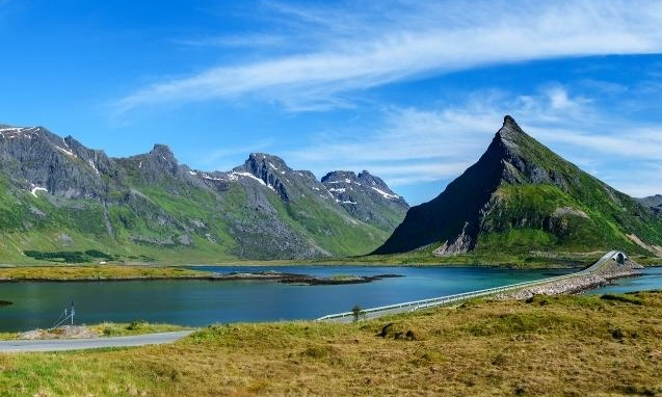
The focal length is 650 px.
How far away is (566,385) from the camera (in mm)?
43336

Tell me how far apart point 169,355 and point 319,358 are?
12312mm

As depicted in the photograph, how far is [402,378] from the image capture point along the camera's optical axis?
46.4 m

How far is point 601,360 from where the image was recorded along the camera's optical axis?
51255mm

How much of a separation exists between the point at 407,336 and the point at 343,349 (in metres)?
10.4

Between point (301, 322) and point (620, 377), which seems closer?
point (620, 377)

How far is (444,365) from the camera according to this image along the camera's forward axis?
50670mm

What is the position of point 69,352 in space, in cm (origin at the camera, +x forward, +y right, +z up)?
(4925, -2075, -1230)

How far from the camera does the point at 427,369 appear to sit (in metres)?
49.2

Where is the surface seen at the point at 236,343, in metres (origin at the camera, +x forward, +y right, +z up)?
(59.03, -8.79, -13.47)

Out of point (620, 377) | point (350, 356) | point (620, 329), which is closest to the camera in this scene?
point (620, 377)

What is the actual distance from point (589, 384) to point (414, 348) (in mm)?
17499

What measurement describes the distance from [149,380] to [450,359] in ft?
79.6

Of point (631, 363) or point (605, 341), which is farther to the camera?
point (605, 341)

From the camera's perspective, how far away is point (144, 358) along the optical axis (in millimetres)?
47198

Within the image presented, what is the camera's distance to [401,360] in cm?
5314

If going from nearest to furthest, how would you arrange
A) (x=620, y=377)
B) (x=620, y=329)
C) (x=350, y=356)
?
1. (x=620, y=377)
2. (x=350, y=356)
3. (x=620, y=329)

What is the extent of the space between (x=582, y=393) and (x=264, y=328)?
1288 inches

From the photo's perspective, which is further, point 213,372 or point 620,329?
point 620,329

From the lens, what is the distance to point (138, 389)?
40.5 meters

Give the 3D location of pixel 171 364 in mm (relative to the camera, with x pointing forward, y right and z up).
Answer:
(46130, -11627, -12161)

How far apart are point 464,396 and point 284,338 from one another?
25.0 m

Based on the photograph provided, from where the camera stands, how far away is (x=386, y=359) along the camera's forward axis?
53.5 m
